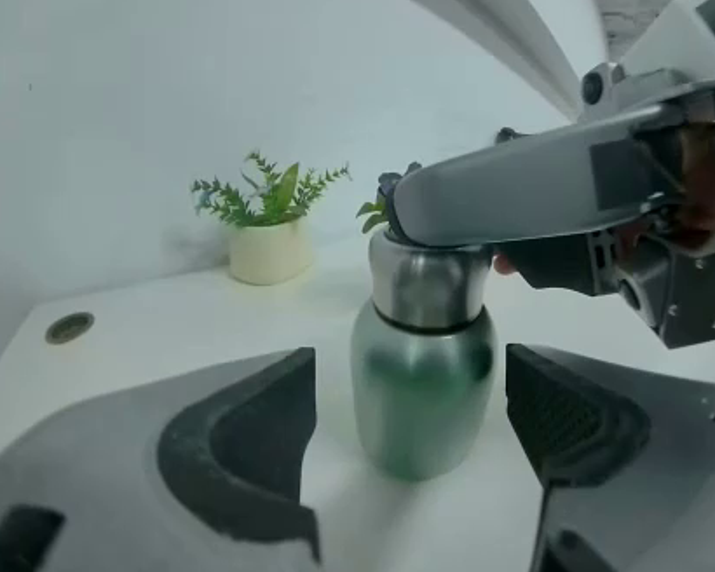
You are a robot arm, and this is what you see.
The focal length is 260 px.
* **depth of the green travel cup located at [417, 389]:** 4.0 inches
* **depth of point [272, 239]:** 13.2 inches
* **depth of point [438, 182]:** 2.7 inches
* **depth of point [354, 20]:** 13.8 inches
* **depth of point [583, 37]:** 30.1 inches
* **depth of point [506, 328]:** 9.7 inches
